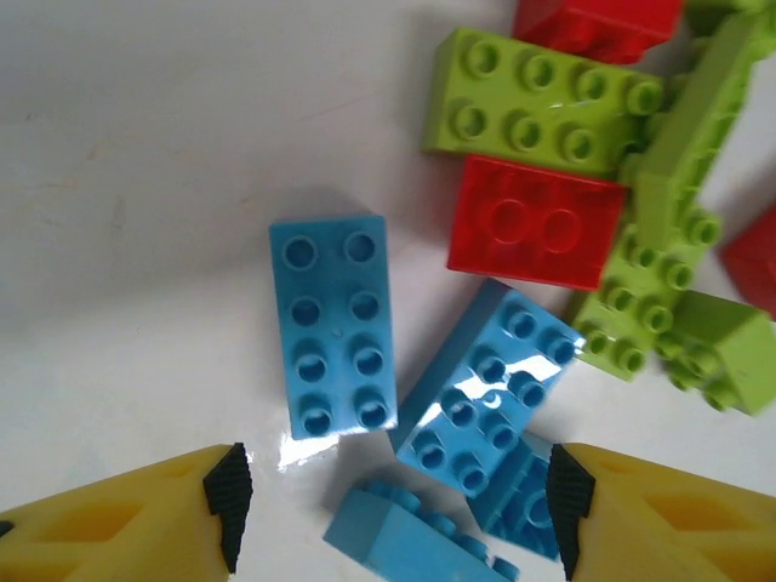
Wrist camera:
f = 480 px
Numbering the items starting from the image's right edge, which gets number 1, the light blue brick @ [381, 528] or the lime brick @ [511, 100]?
The lime brick
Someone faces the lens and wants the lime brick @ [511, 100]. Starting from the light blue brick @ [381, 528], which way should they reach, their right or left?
Left
